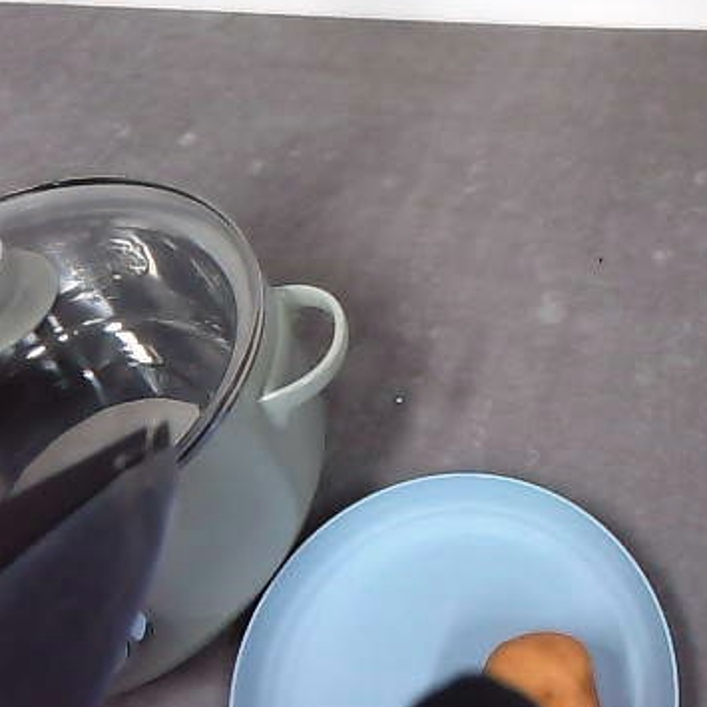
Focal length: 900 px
The forward offset of the lid at pixel (106, 335) from the gripper's fingertips along the approach axis is 35.9 cm.
The gripper is lined up with the potato at pixel (546, 674) once it moves 3.6 cm to the right and 21.3 cm down.
Horizontally, the plate at pixel (405, 592) is offset from the gripper to the left.
The vertical component of the plate at pixel (405, 592)'s offset from the gripper axis, in the wrist image, is 24.1 cm down.
The z-distance from the camera to the potato at pixel (546, 674) is 36.7 cm.
